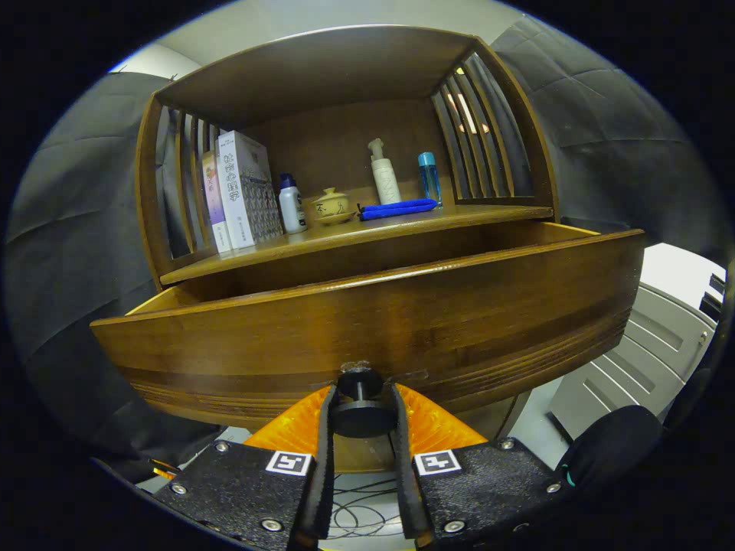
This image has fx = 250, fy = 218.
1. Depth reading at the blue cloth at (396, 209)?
411 millimeters
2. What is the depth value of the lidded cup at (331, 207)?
452 millimeters
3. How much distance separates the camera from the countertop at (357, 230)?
269 millimeters
